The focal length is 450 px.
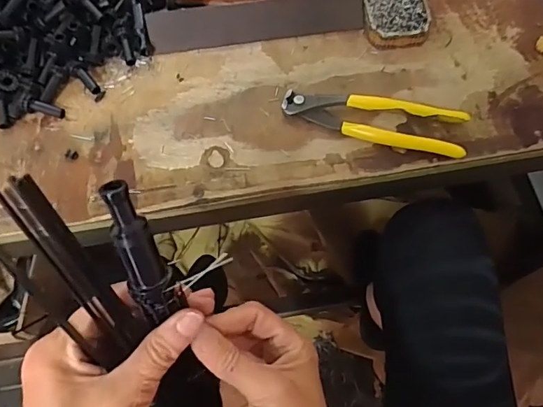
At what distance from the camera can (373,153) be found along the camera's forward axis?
398mm

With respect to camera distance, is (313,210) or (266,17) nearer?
(266,17)

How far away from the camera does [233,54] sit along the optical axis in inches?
17.98

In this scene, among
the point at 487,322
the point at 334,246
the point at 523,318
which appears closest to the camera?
the point at 487,322

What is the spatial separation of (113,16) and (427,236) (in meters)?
0.384

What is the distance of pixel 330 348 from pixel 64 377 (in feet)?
2.755

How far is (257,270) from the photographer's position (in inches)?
41.94

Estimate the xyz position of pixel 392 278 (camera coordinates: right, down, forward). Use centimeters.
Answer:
(11.9, 7.4, 43.5)

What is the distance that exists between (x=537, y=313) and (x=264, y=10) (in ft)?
1.732

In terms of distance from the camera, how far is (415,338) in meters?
0.401

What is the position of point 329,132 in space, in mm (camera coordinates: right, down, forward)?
(54, -66, 414)

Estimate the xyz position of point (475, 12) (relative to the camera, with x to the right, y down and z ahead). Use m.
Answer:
(0.210, -0.196, 0.454)

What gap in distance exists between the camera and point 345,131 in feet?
1.330

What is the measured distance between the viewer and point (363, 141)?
40.5cm

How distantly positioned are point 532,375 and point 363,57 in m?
0.477

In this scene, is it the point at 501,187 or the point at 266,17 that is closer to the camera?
the point at 266,17

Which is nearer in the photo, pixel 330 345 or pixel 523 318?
pixel 523 318

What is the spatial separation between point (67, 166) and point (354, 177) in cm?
25.8

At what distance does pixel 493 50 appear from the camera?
1.419 feet

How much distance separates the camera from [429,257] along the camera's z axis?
1.347 feet

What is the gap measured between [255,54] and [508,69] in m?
0.247

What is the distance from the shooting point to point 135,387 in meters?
0.237

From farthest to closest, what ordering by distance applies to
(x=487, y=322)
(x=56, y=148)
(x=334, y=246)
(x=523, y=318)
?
1. (x=334, y=246)
2. (x=523, y=318)
3. (x=56, y=148)
4. (x=487, y=322)
